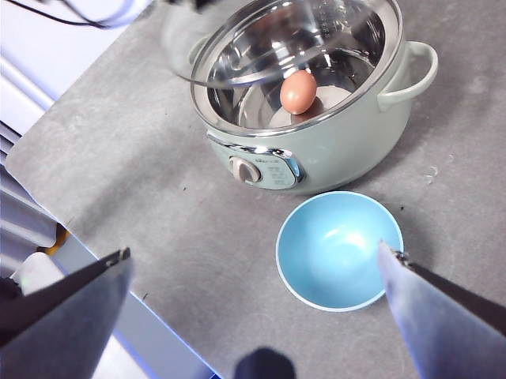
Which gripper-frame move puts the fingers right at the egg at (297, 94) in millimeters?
Right 46 millimeters, up 23 millimeters, forward 321 millimeters
